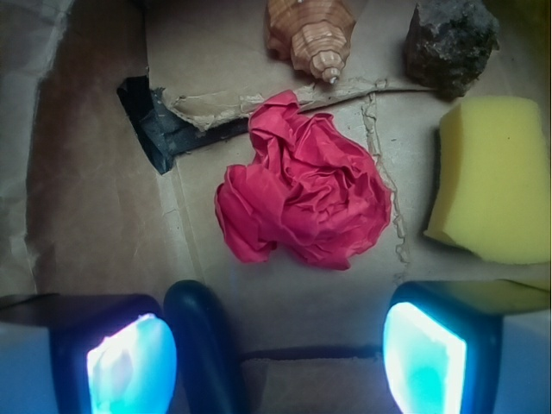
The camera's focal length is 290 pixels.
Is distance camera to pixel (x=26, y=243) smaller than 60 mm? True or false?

False

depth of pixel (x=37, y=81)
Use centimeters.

9 cm

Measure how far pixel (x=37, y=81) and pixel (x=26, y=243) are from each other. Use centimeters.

5 cm

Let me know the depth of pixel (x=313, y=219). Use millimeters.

81 mm

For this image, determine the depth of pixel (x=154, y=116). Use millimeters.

132 mm

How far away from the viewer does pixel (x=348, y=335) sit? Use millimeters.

123 mm

